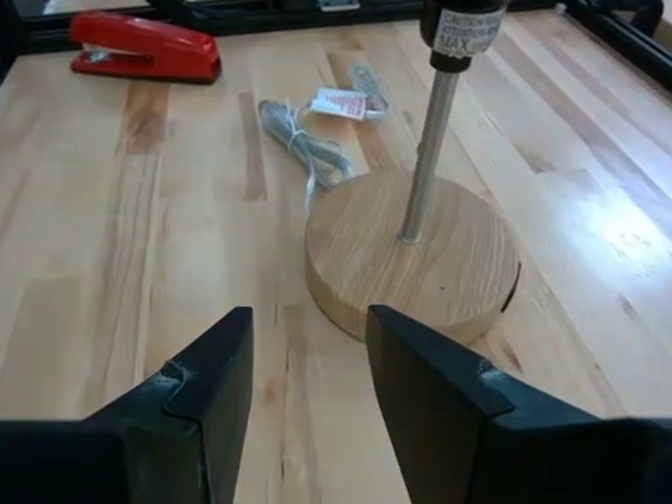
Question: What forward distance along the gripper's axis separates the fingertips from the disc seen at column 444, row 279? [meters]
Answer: ~0.162 m

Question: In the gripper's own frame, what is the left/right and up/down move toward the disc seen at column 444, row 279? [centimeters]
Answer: right: 8.9 cm, down: 6.3 cm

